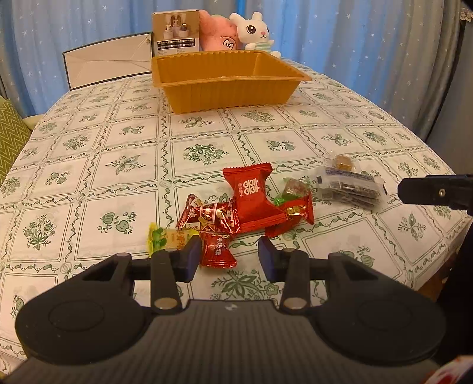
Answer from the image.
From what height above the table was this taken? The camera is 15.8 cm above the table.
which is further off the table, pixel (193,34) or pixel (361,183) Of pixel (193,34) and pixel (361,183), pixel (193,34) is higher.
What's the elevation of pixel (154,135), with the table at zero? Measured up from the table, pixel (154,135) is at 0.0 cm.
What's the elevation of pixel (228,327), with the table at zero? Pixel (228,327) is 9.6 cm above the table.
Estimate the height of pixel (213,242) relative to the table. Measured up from the table, pixel (213,242) is at 1.9 cm.
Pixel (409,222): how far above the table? Pixel (409,222) is 0.0 cm above the table.
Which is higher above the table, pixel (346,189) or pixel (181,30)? The one that's higher is pixel (181,30).
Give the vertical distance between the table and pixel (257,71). Pixel (257,71) is 2.2 cm above the table.
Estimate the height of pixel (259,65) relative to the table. Pixel (259,65) is 3.6 cm above the table.
